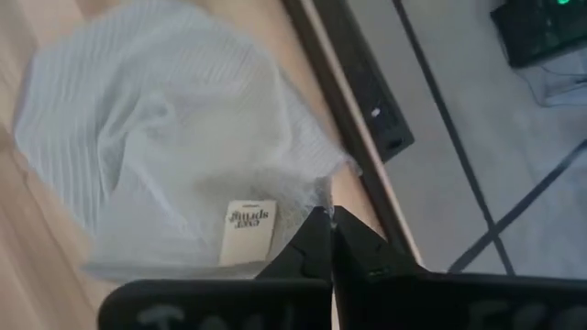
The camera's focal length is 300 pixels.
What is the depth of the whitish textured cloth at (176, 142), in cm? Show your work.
Actual size ≈ 26.3 cm
Edges: (68, 207), (283, 79)
Size in the image = √((283 - 68)² + (207 - 79)²) = 250 px
Depth = focal length × actual size / size in the image = 300 × 26.3 / 250 = 31.6 cm
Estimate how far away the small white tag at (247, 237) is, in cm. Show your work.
Actual size ≈ 6.7 cm
Edges: (244, 263), (252, 201)
Size in the image = √((252 - 244)² + (263 - 201)²) = 63 px
Depth = focal length × actual size / size in the image = 300 × 6.7 / 63 = 31.9 cm
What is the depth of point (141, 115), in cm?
30.0
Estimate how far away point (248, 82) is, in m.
0.356
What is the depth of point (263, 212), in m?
0.340
